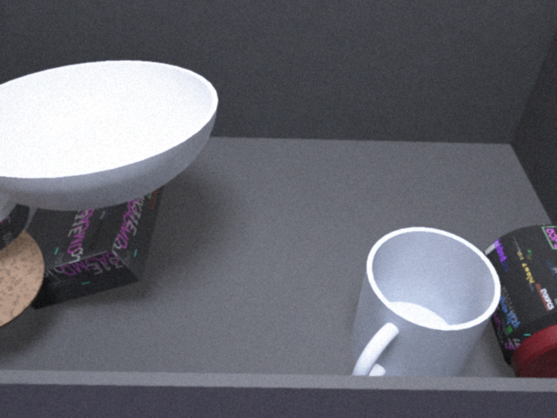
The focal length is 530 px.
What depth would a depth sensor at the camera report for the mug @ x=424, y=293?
42.5 centimeters.
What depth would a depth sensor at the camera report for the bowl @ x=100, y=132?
43.3 centimeters.
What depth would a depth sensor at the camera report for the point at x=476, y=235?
50.4 centimeters.
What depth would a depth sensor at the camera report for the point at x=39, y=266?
39.1 centimeters.
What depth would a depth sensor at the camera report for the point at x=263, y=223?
50.7 centimeters.
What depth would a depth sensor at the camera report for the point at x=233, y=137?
60.6 centimeters.
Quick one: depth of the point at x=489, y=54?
53.6 centimeters.
